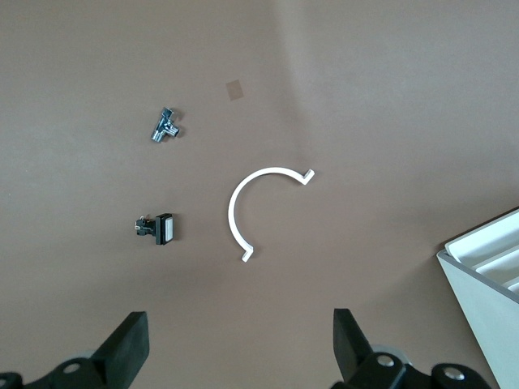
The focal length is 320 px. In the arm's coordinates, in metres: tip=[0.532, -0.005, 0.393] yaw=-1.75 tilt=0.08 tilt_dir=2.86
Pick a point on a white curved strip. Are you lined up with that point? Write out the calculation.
White curved strip: pixel (232, 210)
Spot straight below the gripper: (258, 196)
Gap right in the picture ~ -0.045 m
Gap up in the picture ~ -0.022 m
Picture right, in the arm's axes = (cos(yaw), sin(yaw)) = (cos(-1.75), sin(-1.75)) = (-0.178, -0.984)
Picture up, in the arm's axes = (-sin(yaw), cos(yaw)) = (0.984, -0.178)
Move = gap right * picture right + gap up * picture up = -0.045 * (-0.178, -0.984) + (-0.022) * (0.984, -0.178) = (-0.014, 0.048) m
Target = tip + move = (0.532, -0.005) + (-0.014, 0.048) = (0.518, 0.043) m
Length of the move = sqrt((-0.014)**2 + 0.048**2) = 0.050 m
Lined up (within 0.02 m)? 0.050 >= 0.02, so no
